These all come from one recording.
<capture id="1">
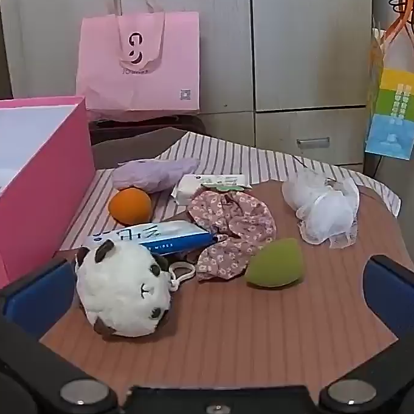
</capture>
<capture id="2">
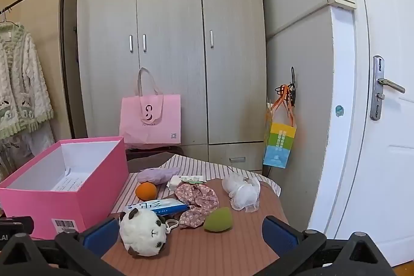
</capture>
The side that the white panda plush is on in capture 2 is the left.
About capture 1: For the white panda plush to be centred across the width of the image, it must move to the right.
